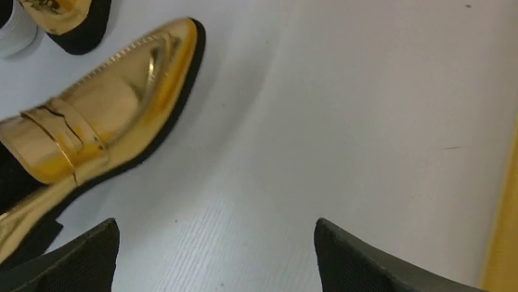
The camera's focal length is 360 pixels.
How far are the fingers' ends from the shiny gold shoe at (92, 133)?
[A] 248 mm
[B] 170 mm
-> B
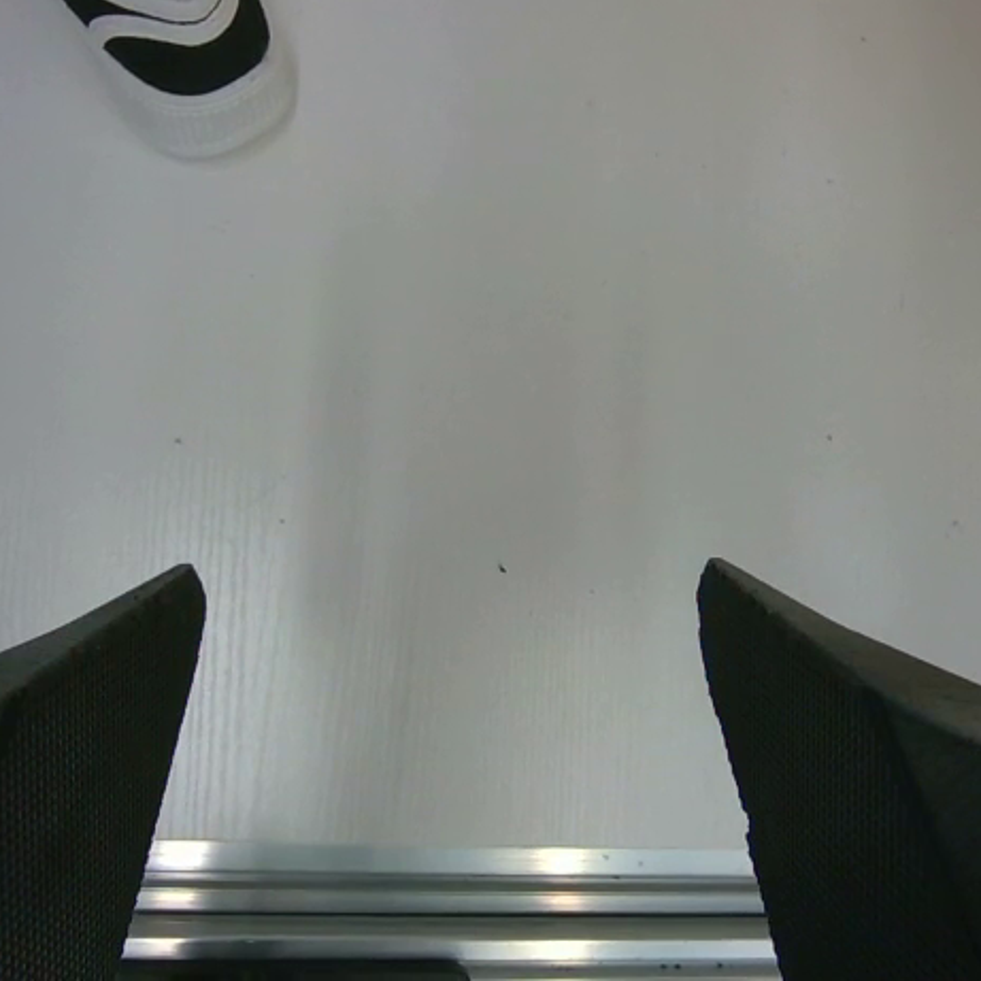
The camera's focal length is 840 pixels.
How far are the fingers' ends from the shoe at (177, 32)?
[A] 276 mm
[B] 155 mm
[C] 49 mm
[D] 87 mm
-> A
